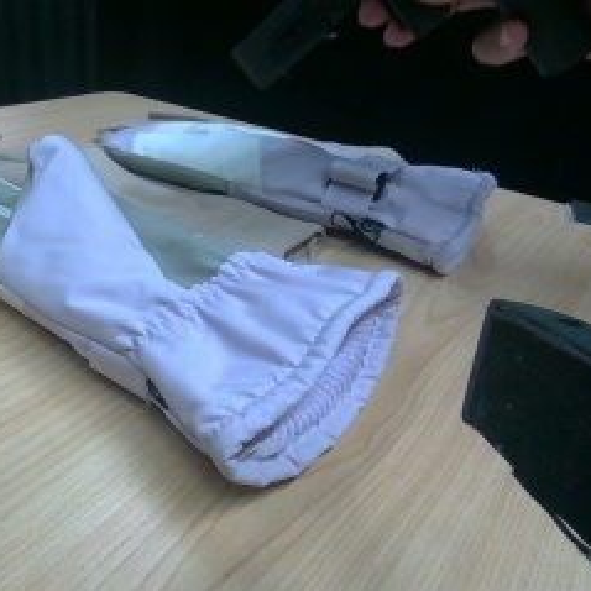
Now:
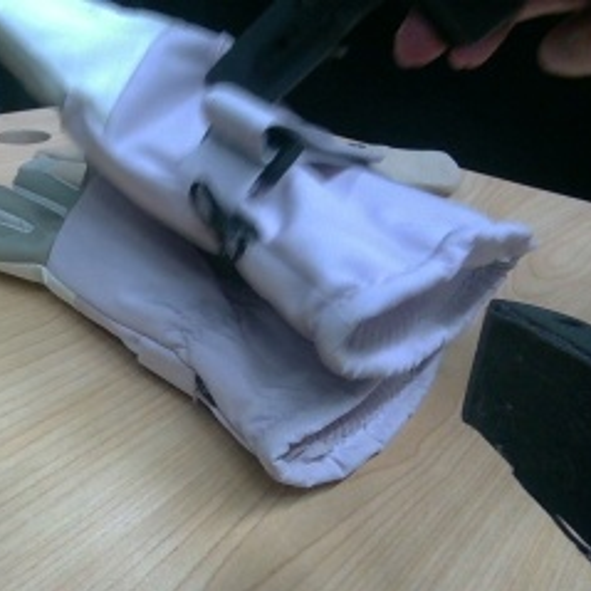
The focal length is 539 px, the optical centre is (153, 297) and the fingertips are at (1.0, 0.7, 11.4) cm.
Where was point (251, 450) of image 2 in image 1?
[204, 451]
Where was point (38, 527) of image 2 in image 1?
out of view
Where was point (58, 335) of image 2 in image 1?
[6, 342]
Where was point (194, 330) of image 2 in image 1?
[143, 332]
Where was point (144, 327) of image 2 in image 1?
[93, 332]
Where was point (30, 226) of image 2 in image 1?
out of view
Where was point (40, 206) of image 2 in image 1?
out of view
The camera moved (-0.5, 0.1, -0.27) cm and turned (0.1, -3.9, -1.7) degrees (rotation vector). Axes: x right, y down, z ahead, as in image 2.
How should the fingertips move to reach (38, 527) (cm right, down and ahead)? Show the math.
Match in image 1: out of view, so can't triangulate
Estimated depth ≈ 14.7 cm
Right of the camera = (x - centre x) * depth / focal length = (38 - 153) * 14.7 / 539 = -3.1 cm
Down from the camera = (y - centre y) * depth / focal length = (527 - 297) * 14.7 / 539 = 6.3 cm
Offset = (right, down, depth) - fingertips = (-3.1, 6.3, 14.7) - (1.0, 0.7, 11.4) = (-4.1, 5.6, 3.3) cm
Between the fingers? no
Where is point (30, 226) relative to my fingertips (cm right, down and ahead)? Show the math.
Match in image 1: out of view, so can't triangulate
Estimated depth ≈ 25.8 cm
Right of the camera = (x - centre x) * depth / focal length = (30 - 153) * 25.8 / 539 = -5.9 cm
Down from the camera = (y - centre y) * depth / focal length = (226 - 297) * 25.8 / 539 = -3.4 cm
Offset = (right, down, depth) - fingertips = (-5.9, -3.4, 25.8) - (1.0, 0.7, 11.4) = (-6.9, -4.1, 14.4) cm
Between the fingers? no
